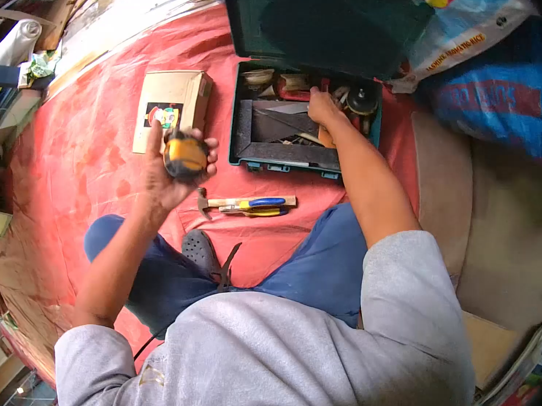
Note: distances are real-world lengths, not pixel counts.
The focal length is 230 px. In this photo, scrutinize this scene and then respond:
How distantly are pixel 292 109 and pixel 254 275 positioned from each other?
1.780 ft

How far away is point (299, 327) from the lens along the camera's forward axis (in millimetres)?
260

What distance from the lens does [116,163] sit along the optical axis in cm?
67.5

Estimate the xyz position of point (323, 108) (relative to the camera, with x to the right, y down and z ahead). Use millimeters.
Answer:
(121, -210, 463)

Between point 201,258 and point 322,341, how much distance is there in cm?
55.1

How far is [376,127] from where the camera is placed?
569 mm

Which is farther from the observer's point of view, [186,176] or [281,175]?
[281,175]

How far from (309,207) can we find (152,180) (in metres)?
0.471

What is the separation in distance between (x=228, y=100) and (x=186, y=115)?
5.42 inches

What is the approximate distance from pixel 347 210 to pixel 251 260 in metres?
0.430

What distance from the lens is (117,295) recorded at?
284 mm

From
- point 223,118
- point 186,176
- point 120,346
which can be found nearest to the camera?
point 120,346

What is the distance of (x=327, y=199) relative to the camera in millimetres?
663

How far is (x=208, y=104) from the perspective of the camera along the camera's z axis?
616 mm

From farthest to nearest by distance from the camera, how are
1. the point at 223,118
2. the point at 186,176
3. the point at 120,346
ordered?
the point at 223,118 → the point at 186,176 → the point at 120,346

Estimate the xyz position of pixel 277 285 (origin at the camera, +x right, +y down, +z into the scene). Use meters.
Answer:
(0.016, 0.170, 0.445)

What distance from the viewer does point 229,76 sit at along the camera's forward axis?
1.969ft

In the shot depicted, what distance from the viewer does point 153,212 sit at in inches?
12.75

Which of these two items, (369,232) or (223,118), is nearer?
(369,232)

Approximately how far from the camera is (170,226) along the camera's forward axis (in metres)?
0.720

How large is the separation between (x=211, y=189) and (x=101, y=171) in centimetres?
46.5

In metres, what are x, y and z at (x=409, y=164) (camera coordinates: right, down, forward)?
(0.456, -0.124, 0.627)
